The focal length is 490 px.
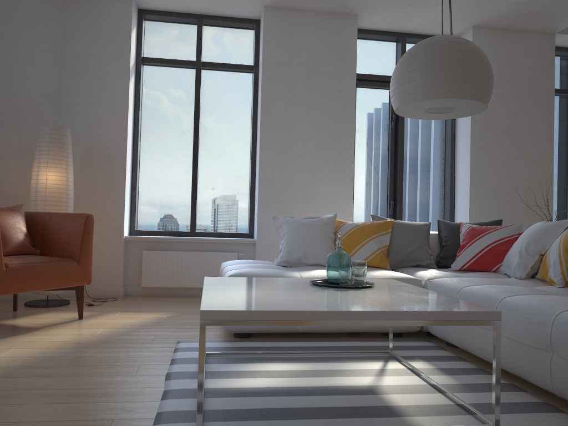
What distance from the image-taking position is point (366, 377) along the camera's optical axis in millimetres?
2388

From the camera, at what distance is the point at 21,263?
10.5 ft

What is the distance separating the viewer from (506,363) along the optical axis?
2.38 meters

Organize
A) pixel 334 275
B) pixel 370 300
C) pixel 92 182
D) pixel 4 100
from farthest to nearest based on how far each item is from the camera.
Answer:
1. pixel 92 182
2. pixel 4 100
3. pixel 334 275
4. pixel 370 300

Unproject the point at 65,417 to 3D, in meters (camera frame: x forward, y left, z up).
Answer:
(1.83, 0.81, -0.76)

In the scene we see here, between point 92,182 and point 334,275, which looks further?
point 92,182

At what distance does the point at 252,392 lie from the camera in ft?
6.98

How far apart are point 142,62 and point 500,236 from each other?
3.93 meters

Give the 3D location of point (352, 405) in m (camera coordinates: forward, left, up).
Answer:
(2.00, -0.28, -0.78)

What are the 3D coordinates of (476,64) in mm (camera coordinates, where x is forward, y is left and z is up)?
(2696, -1056, 816)

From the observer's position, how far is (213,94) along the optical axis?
5.42 m

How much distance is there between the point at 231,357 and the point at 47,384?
0.91 meters

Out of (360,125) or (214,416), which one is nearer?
(214,416)

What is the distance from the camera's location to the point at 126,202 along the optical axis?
16.0 feet

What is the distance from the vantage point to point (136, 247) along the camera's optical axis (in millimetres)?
4955

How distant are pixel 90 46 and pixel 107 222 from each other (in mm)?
1728

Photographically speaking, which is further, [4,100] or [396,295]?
[4,100]

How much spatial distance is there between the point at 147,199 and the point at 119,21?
5.90 feet

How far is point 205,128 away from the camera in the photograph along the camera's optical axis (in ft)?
17.7

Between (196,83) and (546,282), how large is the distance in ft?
12.6

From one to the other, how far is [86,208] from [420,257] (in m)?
3.13

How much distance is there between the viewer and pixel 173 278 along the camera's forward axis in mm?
4895

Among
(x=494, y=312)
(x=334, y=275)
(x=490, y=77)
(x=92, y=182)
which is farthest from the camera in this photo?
(x=92, y=182)
